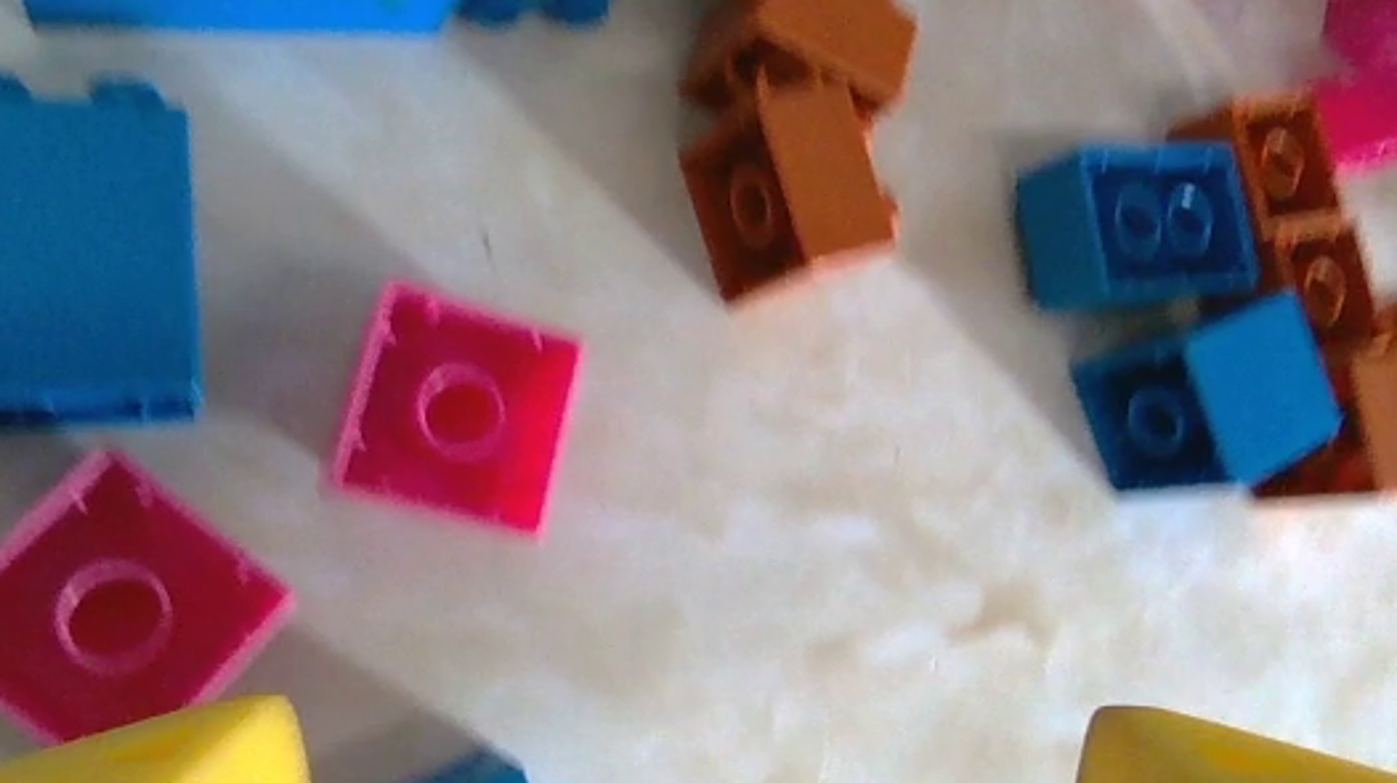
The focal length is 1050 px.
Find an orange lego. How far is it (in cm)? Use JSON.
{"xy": [787, 192], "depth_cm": 17.4}
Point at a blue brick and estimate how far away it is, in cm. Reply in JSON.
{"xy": [49, 293], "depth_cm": 12.7}
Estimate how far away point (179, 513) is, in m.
0.135
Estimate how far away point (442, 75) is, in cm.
18.5
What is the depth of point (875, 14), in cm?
18.8
